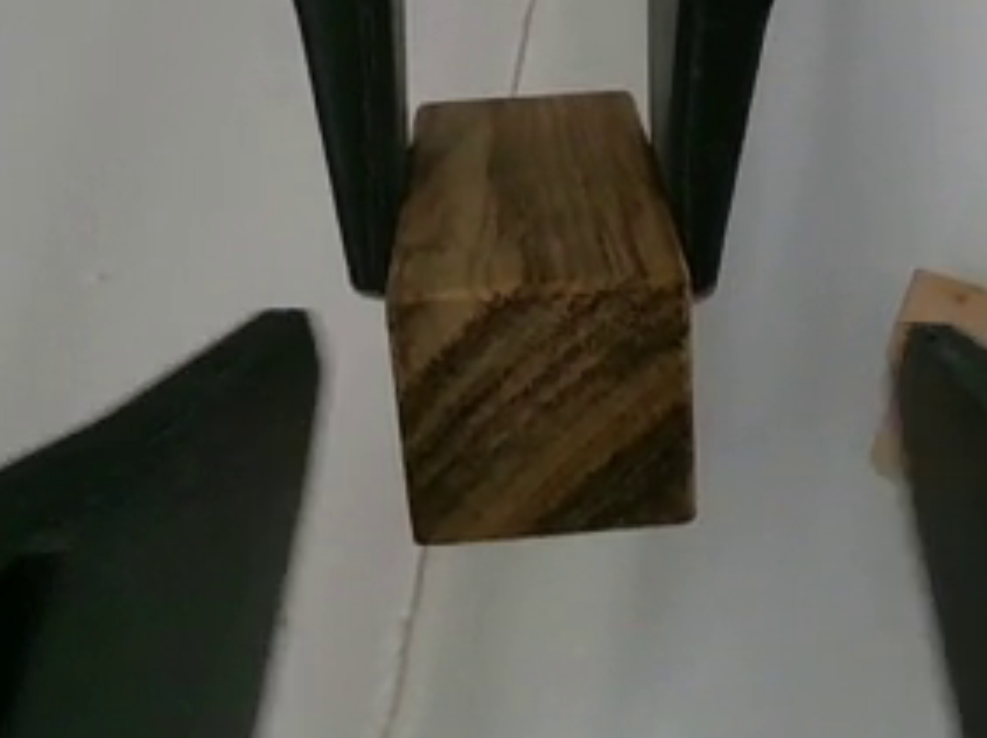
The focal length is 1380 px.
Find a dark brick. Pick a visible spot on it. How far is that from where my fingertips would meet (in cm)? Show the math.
Where the fingertips would meet: pixel (594, 371), depth ≈ 14.9 cm
Dark brick: pixel (544, 323), depth ≈ 13.5 cm
Ahead = object depth - fingertip depth = 13.5 - 14.9 = -1.4 cm
Right of the fingertips ≈ -0.5 cm
Down from the fingertips ≈ -0.7 cm
Straight-line distance = √(ahead² + right² + down²) = √((-1.4)² + (-0.5)² + (-0.7)²) = 1.6 cm
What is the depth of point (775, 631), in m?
0.42
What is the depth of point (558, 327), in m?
0.14
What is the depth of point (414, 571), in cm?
45.0
